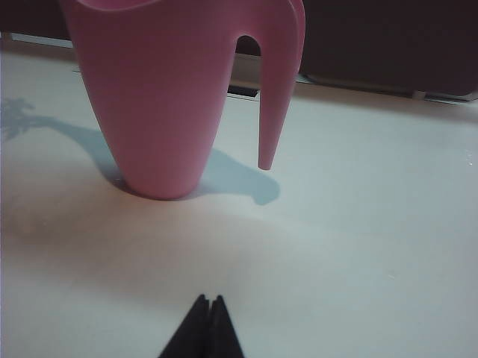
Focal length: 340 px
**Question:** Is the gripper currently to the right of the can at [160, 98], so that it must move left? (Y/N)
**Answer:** Y

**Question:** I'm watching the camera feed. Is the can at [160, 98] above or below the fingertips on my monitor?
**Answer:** above

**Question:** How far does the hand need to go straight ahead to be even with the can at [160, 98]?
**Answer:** ~198 millimeters

